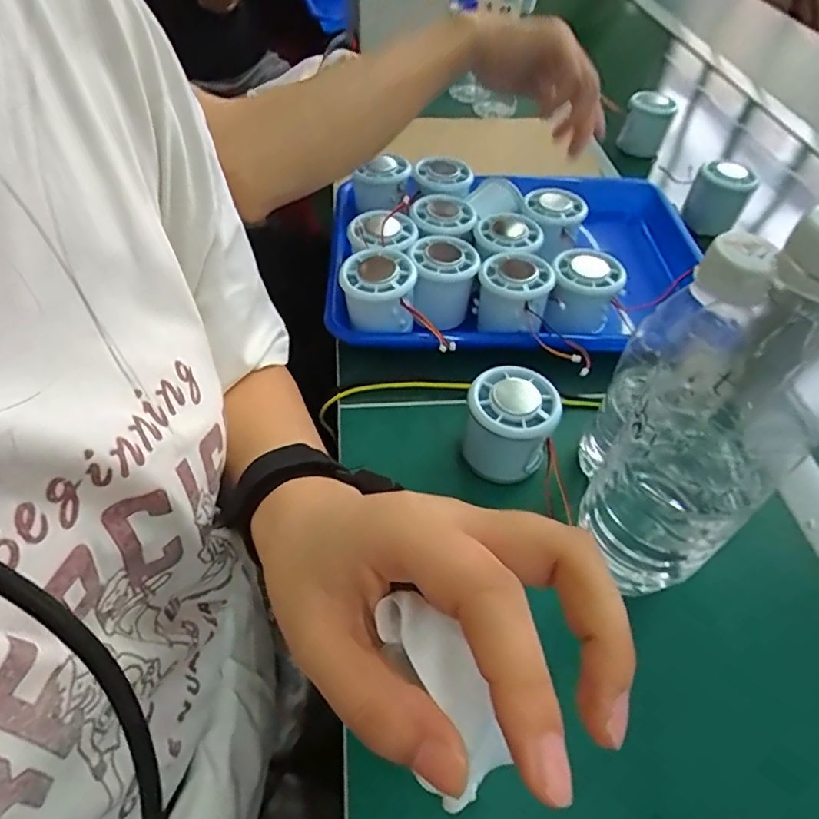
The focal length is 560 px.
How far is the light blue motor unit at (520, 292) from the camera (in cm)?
44.3
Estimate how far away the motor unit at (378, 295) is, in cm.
43.1
